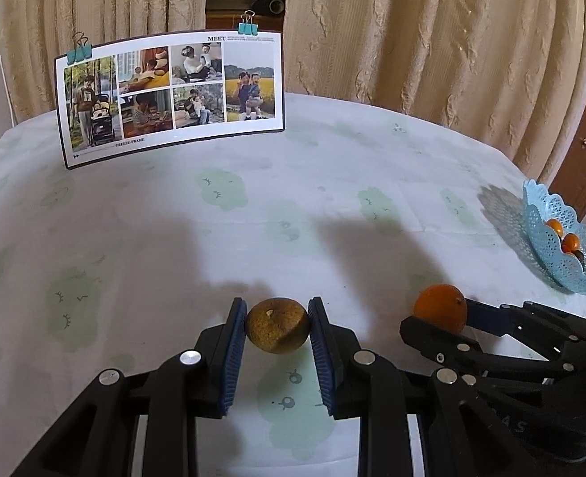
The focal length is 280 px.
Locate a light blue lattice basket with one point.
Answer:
[557,244]

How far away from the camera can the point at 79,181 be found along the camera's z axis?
0.226 m

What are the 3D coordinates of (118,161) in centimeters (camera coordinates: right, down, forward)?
(-19.9, -8.9, 26.0)

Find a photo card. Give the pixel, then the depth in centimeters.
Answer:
(173, 93), 26.7 centimeters

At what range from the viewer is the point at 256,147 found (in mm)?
312

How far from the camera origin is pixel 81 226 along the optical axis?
18.4 cm

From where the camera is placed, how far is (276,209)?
235 millimetres

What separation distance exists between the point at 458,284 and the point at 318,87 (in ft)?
1.960

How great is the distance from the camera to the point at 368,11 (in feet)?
1.396

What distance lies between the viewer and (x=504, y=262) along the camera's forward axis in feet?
0.768

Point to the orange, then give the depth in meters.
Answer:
(441, 314), 0.148 meters

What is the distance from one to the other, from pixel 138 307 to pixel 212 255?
0.064 metres

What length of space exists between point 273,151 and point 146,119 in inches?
6.21

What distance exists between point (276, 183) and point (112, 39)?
562 millimetres

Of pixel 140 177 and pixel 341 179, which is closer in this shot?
pixel 140 177

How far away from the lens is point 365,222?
0.241 metres

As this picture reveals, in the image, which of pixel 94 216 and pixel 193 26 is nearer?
pixel 94 216

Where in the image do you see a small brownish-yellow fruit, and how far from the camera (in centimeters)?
[278,334], 10.4 centimeters

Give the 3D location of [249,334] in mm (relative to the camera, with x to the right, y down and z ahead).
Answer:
(-18, 40, 109)

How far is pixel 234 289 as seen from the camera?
0.172m

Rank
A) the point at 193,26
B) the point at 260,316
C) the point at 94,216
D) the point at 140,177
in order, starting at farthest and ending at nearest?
1. the point at 193,26
2. the point at 140,177
3. the point at 94,216
4. the point at 260,316
